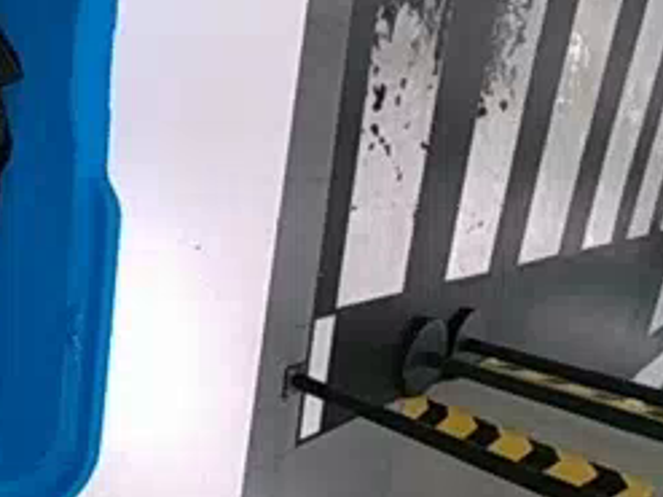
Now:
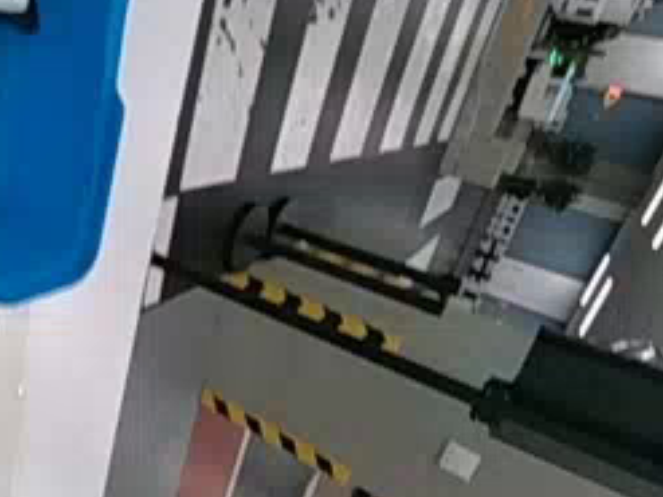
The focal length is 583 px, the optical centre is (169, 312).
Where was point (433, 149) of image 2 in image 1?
[655, 239]
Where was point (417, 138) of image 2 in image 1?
[632, 229]
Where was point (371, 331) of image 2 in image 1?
[603, 472]
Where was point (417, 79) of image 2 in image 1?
[622, 164]
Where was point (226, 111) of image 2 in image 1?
[386, 219]
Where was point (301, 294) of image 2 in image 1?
[498, 422]
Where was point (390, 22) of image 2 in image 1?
[579, 107]
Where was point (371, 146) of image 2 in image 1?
[571, 242]
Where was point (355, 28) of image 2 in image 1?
[535, 117]
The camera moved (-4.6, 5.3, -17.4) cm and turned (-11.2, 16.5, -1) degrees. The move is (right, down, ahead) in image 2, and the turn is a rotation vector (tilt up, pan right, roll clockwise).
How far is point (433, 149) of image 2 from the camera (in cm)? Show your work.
Same point in image 1: (655, 239)
Lens distortion: small
With the camera's turn undone = (655, 239) rotated by (11.2, -16.5, 1) degrees = (434, 147)
Shift in y = 147 - 149 = -2 px, too small to triangulate
Depth by eye ≈ 531.6 cm
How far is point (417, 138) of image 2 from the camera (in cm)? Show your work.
Same point in image 1: (632, 229)
Lens distortion: small
With the camera's turn undone = (632, 229) rotated by (11.2, -16.5, 1) degrees = (419, 137)
Shift in x = 419 - 417 = 2 px, too small to triangulate
Depth by eye ≈ 464.3 cm
